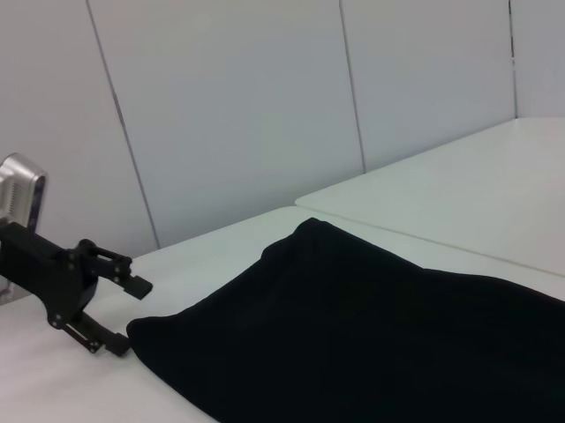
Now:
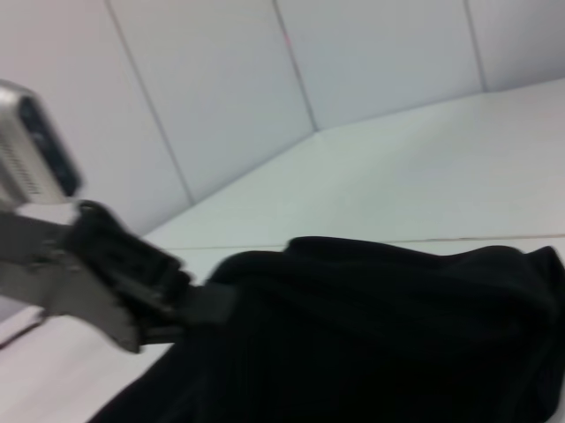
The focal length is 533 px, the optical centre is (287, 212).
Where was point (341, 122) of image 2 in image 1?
[549, 113]
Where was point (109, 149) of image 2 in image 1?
[298, 101]
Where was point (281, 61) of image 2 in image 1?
[497, 33]
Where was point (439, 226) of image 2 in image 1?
out of view
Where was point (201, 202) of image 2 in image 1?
[373, 171]
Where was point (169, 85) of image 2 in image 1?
[371, 44]
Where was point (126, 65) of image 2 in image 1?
[334, 17]
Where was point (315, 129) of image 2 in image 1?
[515, 114]
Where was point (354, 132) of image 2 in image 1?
[564, 129]
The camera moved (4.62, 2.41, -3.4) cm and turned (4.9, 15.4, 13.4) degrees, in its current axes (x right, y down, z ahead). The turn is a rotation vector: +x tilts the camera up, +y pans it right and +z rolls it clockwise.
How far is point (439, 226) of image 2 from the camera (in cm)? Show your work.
In image 1: out of view, so can't triangulate
Estimated depth ≈ 51.2 cm
